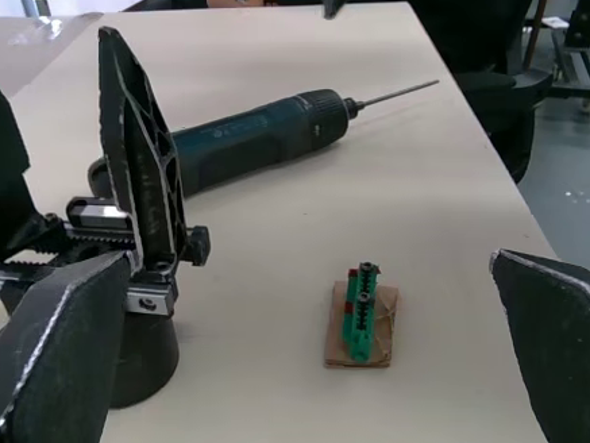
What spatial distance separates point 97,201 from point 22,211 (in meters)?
0.027

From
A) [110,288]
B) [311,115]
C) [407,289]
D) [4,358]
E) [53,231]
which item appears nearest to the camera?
[4,358]

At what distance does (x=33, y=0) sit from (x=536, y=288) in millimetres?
1623

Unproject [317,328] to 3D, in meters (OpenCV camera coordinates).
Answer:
(0.010, 0.048, 0.236)

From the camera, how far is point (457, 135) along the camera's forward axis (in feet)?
1.233

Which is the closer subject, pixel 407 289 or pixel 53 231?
pixel 53 231

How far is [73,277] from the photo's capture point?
7.8 cm

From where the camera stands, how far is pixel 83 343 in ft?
0.243

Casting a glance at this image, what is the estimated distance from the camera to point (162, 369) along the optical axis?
8.11 inches

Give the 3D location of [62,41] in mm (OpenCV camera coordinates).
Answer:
(-264, -205, 593)

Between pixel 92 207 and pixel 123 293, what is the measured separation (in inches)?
4.55

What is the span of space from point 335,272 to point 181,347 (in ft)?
0.275

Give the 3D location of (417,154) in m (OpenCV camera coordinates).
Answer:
(0.080, -0.044, 0.357)

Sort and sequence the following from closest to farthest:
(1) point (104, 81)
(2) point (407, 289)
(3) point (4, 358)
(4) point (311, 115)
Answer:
(3) point (4, 358) → (1) point (104, 81) → (2) point (407, 289) → (4) point (311, 115)

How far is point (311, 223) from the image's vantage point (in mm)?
299

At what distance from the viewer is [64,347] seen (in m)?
0.068

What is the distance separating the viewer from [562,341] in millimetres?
78

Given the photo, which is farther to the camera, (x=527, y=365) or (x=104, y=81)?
(x=104, y=81)

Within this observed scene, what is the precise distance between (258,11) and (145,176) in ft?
1.902

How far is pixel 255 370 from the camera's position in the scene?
0.717 feet

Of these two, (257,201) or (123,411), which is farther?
(257,201)

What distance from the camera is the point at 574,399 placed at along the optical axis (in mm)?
75

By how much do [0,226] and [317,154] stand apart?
0.224 meters
